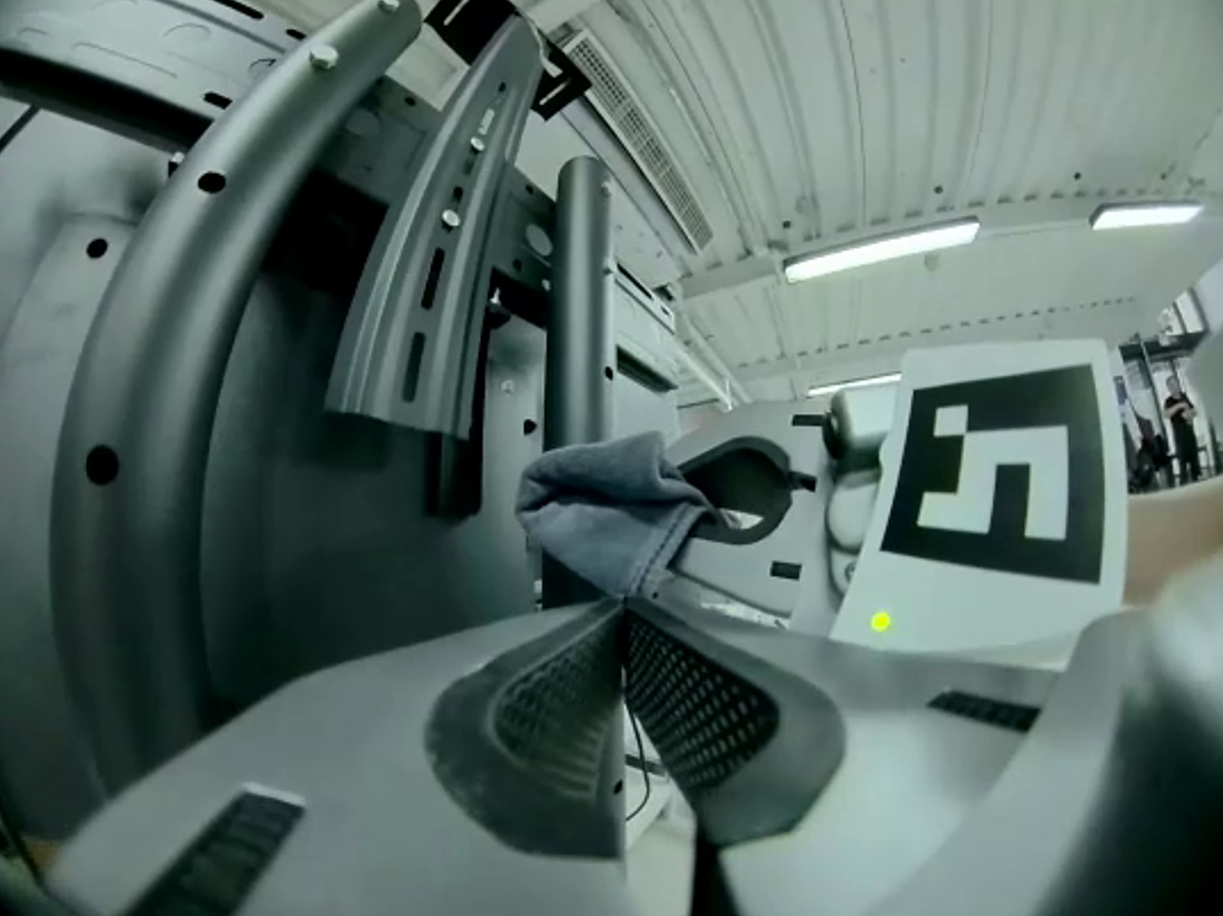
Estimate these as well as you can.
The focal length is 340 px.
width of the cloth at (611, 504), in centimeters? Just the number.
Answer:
7.0
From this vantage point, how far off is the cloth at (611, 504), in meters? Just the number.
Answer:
0.152
